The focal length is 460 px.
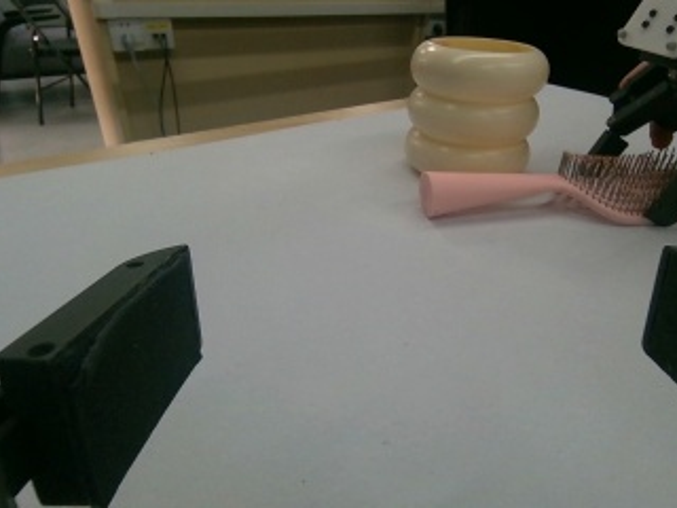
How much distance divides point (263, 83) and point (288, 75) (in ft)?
0.33

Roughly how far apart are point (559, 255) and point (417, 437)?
0.17 metres

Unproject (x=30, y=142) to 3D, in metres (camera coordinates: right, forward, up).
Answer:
(-1.556, 2.438, 0.564)

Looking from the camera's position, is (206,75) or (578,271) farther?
(206,75)

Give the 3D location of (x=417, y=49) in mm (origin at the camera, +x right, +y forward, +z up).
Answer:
(60, 341, 154)

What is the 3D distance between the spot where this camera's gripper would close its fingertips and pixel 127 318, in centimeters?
6.4

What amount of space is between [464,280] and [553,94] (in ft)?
1.64

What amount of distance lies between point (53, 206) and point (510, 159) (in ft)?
1.08

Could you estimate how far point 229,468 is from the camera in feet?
0.52

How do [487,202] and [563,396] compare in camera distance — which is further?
[487,202]

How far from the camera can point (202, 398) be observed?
7.24 inches

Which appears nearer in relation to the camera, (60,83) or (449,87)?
(449,87)

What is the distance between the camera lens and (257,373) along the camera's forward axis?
19.5 cm

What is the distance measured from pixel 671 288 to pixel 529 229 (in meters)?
0.23

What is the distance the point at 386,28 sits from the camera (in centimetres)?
175.9

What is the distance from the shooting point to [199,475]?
156 mm

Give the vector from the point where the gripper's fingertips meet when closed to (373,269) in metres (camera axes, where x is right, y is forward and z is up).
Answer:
(0.002, 0.151, -0.007)

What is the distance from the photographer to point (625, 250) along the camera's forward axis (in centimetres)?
28.0

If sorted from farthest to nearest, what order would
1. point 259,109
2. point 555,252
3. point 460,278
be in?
point 259,109
point 555,252
point 460,278

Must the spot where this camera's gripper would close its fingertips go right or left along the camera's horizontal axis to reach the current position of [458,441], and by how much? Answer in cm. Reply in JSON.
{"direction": "right", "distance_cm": 2.6}

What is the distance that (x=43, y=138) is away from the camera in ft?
8.20

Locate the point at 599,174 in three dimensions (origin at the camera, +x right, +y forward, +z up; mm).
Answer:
(190, 318, 58)

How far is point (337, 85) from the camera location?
1770 mm

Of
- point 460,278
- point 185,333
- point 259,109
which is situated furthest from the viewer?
point 259,109

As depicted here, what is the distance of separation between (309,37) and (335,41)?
0.10 metres

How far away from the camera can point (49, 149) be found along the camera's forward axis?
2.36 metres

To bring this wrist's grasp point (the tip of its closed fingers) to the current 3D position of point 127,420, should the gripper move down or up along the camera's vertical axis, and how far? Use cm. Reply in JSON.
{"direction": "down", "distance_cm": 2.3}
